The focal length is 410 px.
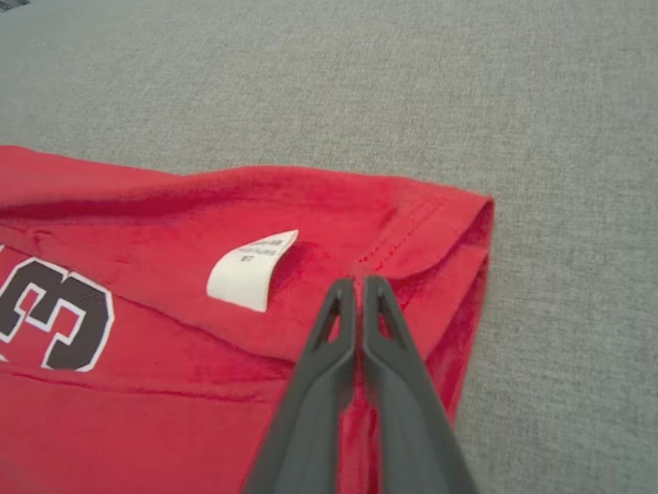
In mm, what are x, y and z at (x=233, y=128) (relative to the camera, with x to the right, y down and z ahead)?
(-51, -63, 223)

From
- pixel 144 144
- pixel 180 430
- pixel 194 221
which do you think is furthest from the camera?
pixel 144 144

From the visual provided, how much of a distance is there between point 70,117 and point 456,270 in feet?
0.910

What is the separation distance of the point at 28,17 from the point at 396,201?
1.645 feet

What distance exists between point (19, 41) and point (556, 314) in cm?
51.2

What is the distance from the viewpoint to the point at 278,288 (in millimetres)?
154

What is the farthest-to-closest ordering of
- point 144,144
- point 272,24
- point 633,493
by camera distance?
point 272,24 > point 144,144 > point 633,493

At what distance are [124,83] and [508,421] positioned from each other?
0.989 ft

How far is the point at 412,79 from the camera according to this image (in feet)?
0.672

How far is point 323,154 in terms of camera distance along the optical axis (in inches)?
7.68

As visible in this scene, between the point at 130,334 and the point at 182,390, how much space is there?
41 mm

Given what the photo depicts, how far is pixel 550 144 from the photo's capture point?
164 millimetres

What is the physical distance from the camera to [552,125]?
0.551 feet

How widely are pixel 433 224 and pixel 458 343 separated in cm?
4.1

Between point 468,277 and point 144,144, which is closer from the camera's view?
point 468,277

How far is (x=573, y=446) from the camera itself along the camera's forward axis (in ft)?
0.374

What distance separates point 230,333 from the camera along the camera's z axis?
0.151 m

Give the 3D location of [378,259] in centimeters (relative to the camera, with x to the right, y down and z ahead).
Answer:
(1.7, 0.4, 13.9)

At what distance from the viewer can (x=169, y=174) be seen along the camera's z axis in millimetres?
201

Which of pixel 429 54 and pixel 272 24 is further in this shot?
pixel 272 24

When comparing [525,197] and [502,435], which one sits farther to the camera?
[525,197]

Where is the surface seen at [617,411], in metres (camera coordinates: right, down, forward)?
(0.085, 0.049, 0.114)

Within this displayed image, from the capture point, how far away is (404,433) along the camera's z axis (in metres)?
0.064
